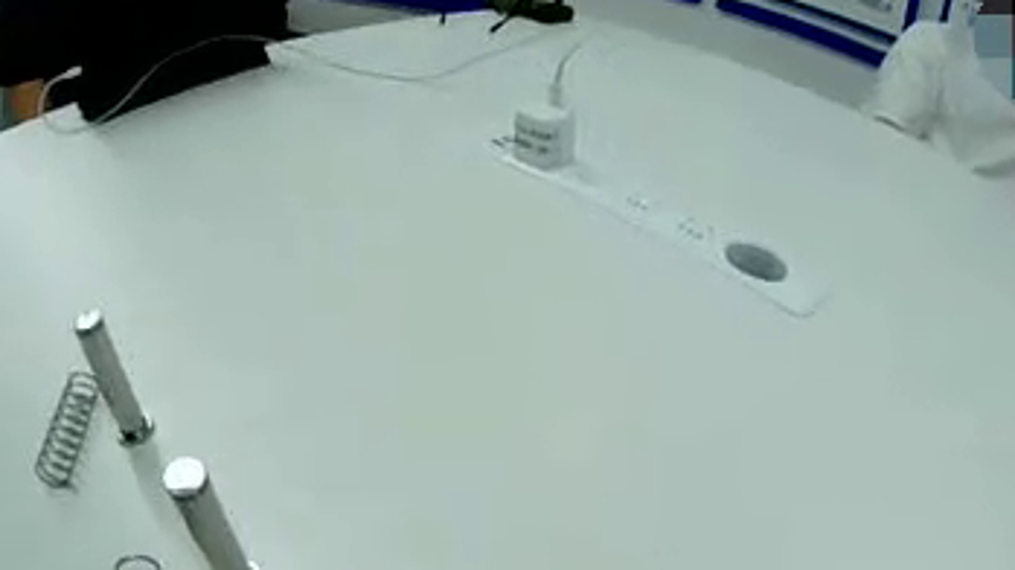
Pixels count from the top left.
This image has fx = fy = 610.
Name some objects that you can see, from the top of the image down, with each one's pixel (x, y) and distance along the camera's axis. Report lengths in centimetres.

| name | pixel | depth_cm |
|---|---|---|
| white power adapter | [545, 135] | 39.1 |
| white power strip | [751, 263] | 33.5 |
| metal pin | [135, 426] | 21.1 |
| metal spring | [65, 437] | 21.1 |

